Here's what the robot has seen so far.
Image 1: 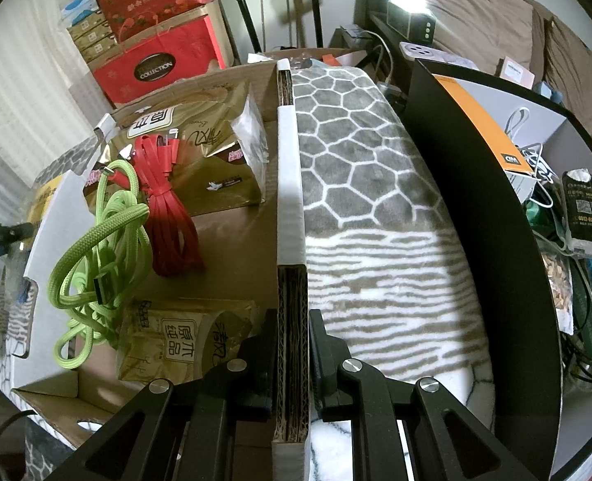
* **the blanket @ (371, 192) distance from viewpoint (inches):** 6.5
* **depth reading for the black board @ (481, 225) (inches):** 4.8
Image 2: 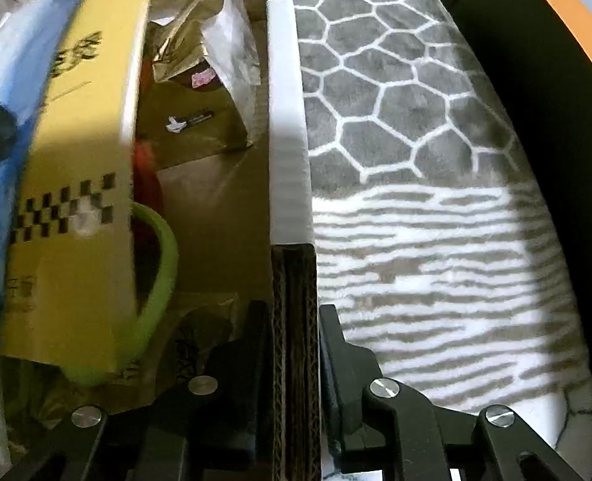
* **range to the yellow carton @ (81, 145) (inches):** 3.2
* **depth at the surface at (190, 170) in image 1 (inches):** 5.0
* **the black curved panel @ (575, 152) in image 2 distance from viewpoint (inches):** 4.7
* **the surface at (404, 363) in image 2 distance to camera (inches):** 4.9
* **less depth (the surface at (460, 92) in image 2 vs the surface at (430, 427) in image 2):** surface at (430, 427) in image 2
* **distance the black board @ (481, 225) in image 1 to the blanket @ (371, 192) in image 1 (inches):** 3.1
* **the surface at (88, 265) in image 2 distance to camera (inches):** 2.9
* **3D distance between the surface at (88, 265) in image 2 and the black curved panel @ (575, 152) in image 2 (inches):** 6.6
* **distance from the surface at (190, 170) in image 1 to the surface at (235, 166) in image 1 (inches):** 1.0
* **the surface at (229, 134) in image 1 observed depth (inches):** 5.0
